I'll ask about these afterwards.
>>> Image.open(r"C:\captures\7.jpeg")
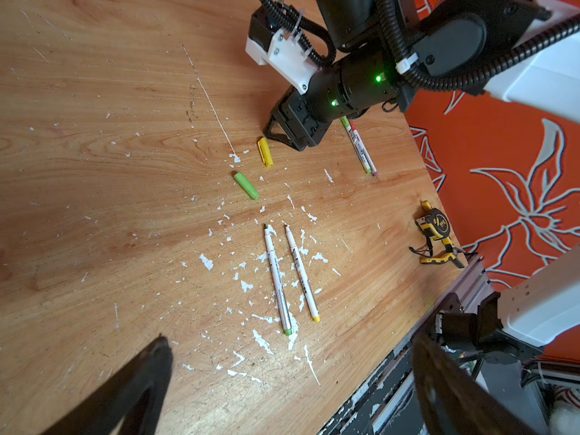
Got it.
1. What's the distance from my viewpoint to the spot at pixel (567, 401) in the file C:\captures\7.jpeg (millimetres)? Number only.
655
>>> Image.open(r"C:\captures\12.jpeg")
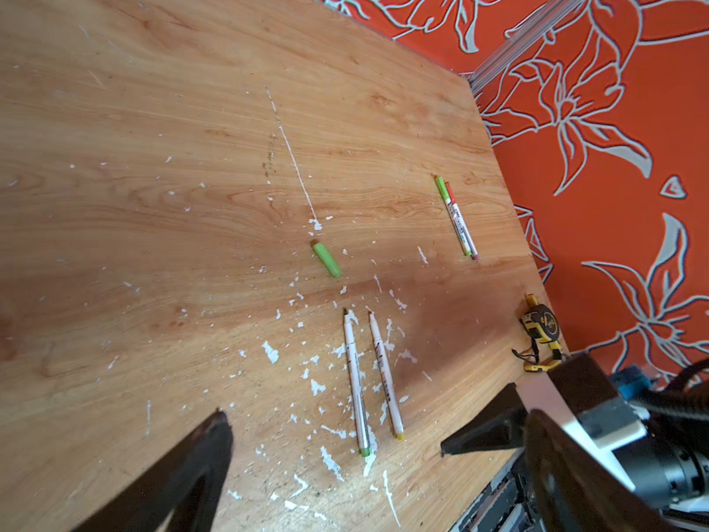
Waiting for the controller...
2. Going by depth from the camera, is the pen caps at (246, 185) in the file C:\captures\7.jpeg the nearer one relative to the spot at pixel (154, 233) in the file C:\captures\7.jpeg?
no
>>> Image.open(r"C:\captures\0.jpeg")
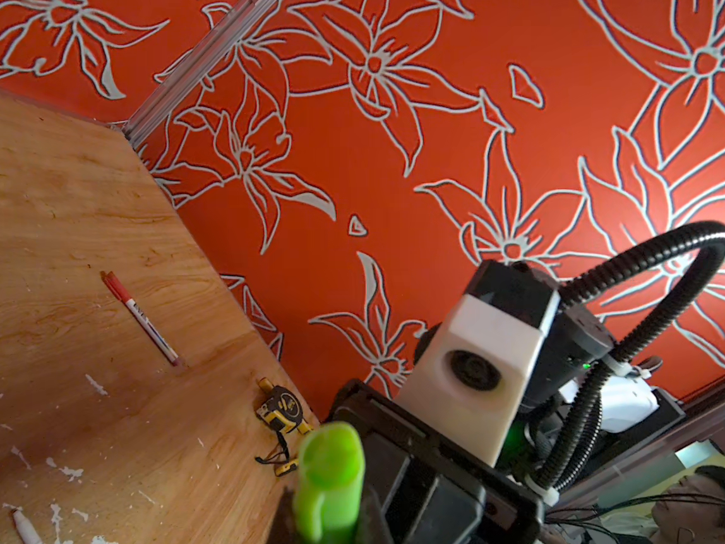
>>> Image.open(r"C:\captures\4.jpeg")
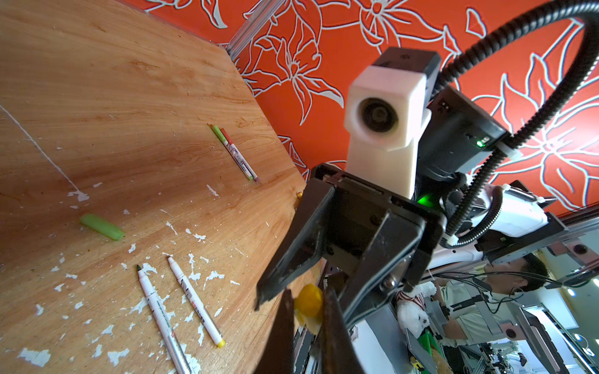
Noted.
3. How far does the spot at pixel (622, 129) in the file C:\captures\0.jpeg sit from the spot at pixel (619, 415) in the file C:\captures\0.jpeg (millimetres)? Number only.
515
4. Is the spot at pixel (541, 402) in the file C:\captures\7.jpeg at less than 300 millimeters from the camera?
no
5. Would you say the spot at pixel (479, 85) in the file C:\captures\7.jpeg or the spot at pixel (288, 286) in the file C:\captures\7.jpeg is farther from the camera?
spot at pixel (288, 286) in the file C:\captures\7.jpeg
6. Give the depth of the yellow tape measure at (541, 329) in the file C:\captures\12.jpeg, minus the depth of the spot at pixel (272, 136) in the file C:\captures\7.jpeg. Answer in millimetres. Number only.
152
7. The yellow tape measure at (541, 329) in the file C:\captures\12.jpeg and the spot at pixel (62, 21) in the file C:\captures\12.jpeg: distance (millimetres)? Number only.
710
